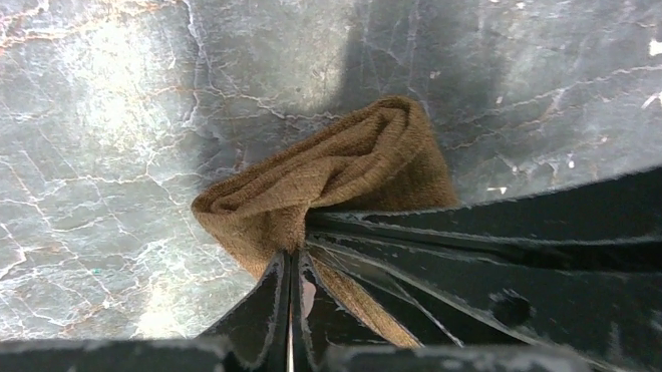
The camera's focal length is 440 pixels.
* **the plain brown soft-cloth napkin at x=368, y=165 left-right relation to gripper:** Right.
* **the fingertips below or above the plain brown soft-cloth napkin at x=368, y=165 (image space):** Below.
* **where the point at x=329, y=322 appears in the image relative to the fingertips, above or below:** Below.
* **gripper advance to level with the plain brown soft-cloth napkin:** 16 millimeters.
